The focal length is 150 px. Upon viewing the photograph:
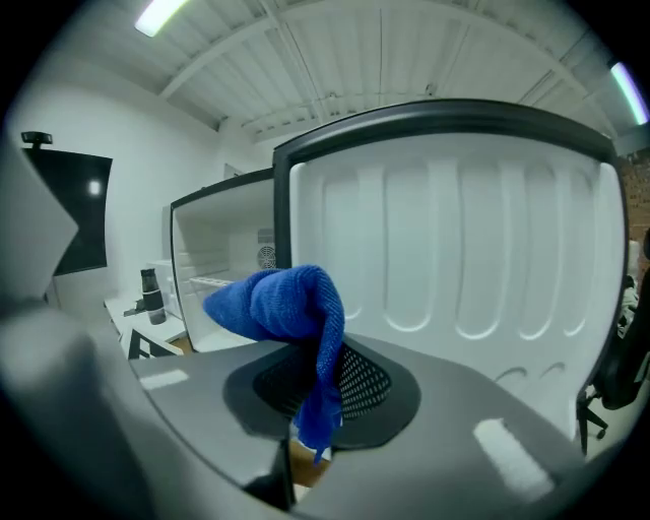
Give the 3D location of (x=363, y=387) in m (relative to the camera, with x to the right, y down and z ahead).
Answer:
(0.018, 0.069, 0.065)

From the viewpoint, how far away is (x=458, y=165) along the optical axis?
8.7 cm

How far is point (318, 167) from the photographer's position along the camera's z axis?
0.144m

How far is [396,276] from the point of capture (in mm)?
123

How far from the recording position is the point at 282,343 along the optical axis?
0.260ft

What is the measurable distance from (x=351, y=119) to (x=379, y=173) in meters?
0.058

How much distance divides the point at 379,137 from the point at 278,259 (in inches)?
6.18

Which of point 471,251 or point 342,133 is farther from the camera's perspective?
point 342,133

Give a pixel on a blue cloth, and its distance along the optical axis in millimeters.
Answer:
[279, 300], 74 millimeters

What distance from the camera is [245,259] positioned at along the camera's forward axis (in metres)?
0.497

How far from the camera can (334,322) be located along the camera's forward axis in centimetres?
8.0

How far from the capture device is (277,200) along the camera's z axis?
0.532 ft

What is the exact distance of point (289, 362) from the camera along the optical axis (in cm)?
7.0

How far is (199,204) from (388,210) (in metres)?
0.393

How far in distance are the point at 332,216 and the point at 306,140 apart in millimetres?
87

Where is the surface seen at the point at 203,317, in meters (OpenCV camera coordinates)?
(-0.393, 0.193, 0.388)

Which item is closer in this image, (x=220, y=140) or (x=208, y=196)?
(x=208, y=196)
